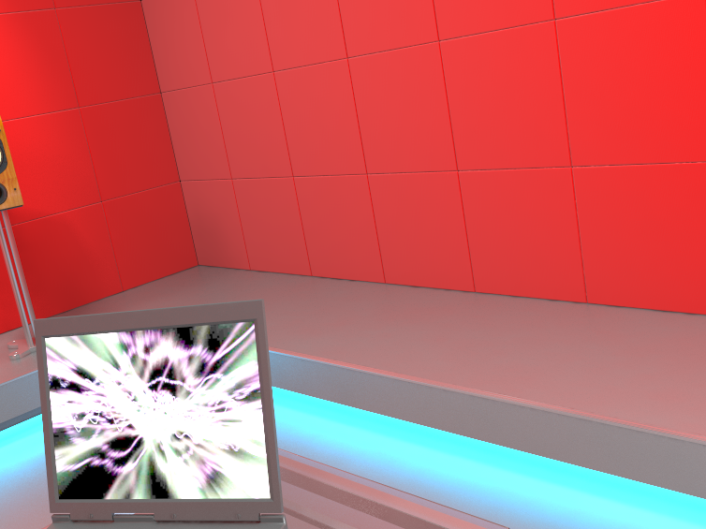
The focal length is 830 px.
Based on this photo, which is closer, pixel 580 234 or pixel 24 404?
pixel 580 234

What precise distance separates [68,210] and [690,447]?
10.7 feet

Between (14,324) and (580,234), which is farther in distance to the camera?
(14,324)

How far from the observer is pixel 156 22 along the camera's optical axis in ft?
14.4

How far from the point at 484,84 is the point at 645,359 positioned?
1.17 m

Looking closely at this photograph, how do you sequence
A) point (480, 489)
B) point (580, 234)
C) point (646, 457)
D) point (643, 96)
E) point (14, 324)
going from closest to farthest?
point (646, 457) < point (480, 489) < point (643, 96) < point (580, 234) < point (14, 324)

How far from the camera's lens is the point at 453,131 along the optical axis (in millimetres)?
3211

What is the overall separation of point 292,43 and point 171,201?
1.37 metres

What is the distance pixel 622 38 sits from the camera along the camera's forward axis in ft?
8.65

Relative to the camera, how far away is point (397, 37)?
3271 mm

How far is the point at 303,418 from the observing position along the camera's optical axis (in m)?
3.07

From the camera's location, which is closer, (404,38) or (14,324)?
(404,38)

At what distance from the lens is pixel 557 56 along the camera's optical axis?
111 inches

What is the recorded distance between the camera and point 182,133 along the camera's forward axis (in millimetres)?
4535

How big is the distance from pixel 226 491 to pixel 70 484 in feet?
0.75

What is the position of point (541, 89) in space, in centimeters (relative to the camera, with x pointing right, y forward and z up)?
(65, 289, 61)

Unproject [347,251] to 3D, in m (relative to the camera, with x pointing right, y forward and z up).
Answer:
(-0.02, 3.85, 0.06)

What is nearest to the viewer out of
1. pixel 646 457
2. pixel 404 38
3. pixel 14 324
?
pixel 646 457

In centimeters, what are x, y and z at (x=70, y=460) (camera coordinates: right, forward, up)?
(-38, 110, -26)

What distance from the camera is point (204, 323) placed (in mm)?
1039

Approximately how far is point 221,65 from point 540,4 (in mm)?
1843

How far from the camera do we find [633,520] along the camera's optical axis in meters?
2.12

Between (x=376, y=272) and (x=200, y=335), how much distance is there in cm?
272
